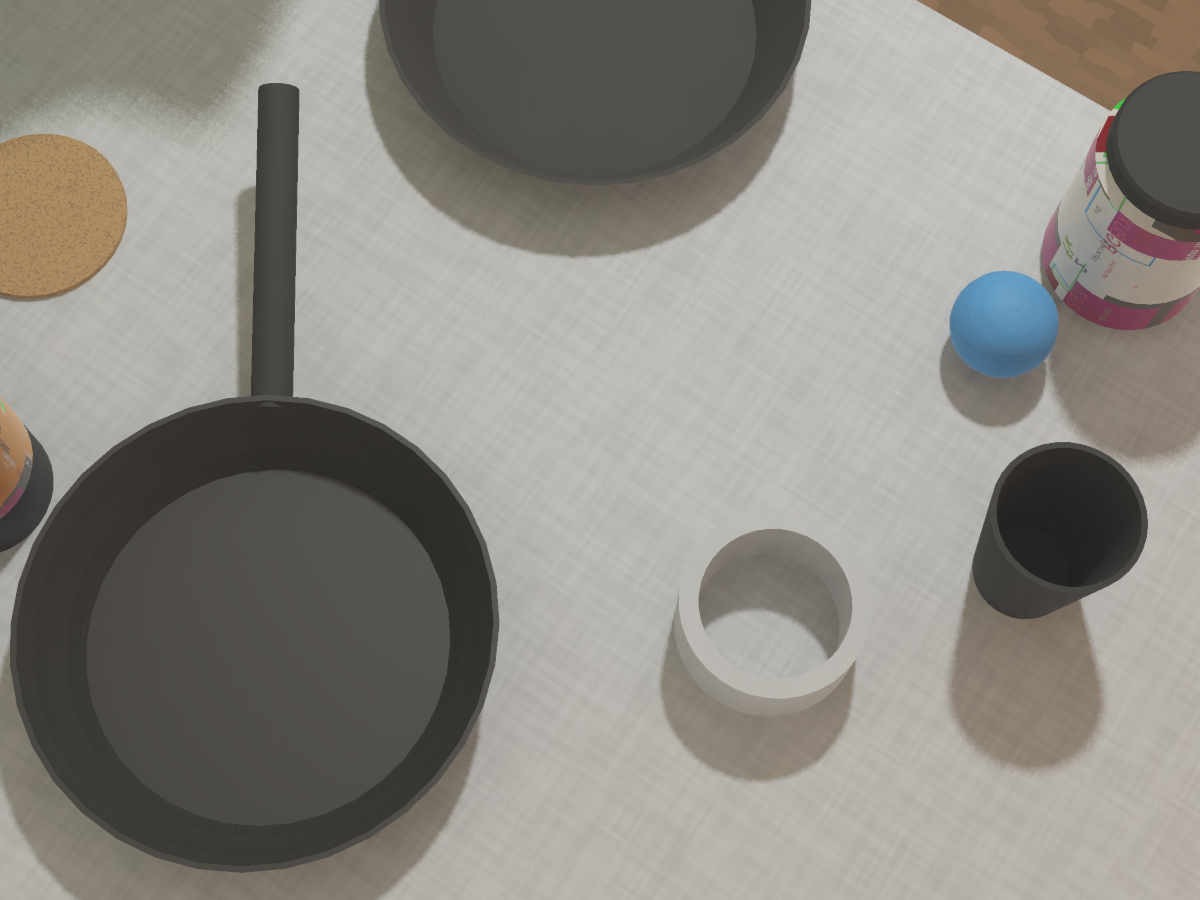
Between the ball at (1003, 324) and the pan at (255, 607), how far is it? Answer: It comes to 412 mm.
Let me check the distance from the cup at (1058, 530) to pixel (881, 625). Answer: It's about 104 mm.
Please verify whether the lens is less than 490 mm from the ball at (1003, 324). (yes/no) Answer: No
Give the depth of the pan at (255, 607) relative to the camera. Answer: It's about 960 mm away.
